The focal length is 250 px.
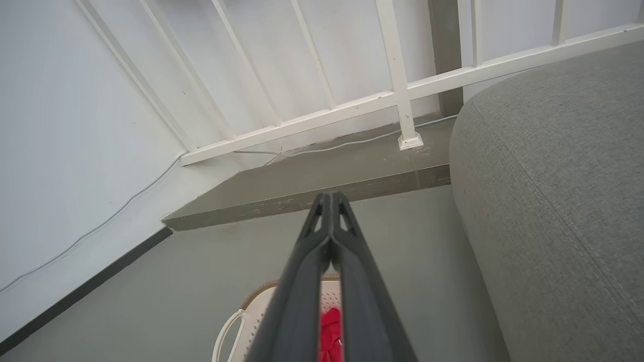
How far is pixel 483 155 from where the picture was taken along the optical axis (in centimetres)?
31.7

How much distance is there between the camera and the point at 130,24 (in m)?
0.741

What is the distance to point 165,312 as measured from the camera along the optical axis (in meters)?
0.701

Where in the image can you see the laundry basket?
(260, 309)

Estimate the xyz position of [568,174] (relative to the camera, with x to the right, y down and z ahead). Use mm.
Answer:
(219, -6, 211)

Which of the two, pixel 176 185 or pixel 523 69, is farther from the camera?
pixel 176 185

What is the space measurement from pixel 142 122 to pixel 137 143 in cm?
7.7

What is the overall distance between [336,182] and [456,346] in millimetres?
484

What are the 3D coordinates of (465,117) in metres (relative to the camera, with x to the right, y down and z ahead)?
(0.229, -0.101, 0.389)

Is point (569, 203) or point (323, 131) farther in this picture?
point (323, 131)

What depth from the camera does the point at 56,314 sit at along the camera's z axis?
0.881 meters

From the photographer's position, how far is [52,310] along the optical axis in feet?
2.856

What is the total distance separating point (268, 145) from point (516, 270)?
0.942 m

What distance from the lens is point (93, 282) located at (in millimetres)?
927

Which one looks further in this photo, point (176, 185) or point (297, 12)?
point (176, 185)

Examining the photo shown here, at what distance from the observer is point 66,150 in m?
0.759

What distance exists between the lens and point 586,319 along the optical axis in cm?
15.9

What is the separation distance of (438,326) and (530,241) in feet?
0.966
